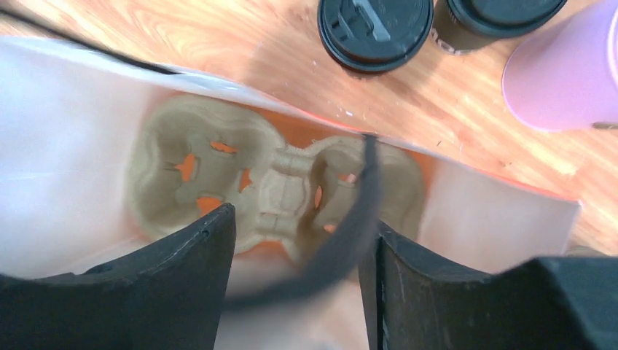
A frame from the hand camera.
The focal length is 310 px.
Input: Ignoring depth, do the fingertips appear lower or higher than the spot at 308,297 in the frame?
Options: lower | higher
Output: higher
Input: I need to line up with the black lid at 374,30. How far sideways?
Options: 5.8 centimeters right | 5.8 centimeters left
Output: 5.8 centimeters right
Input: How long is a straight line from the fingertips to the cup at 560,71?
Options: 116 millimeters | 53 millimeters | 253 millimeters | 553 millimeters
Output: 253 millimeters
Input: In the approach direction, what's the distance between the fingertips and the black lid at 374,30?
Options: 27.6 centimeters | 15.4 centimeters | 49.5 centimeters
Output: 15.4 centimeters
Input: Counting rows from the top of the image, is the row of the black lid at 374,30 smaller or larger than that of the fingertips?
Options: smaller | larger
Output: smaller
